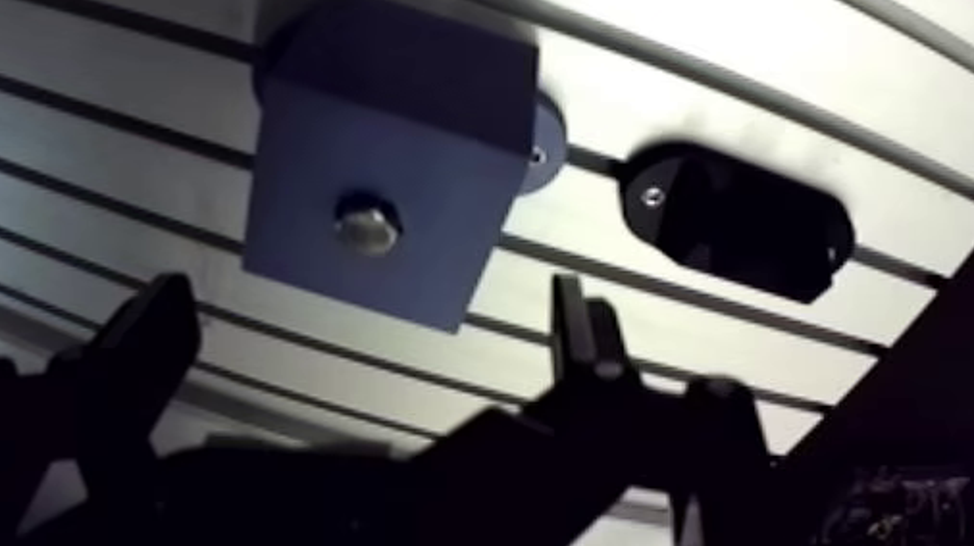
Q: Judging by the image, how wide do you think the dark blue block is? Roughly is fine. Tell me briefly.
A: Measured across, the dark blue block comes to 0.07 m.
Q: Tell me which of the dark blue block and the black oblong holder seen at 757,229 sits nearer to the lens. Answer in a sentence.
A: From the camera's viewpoint, the closer of the dark blue block and the black oblong holder seen at 757,229 is the dark blue block.
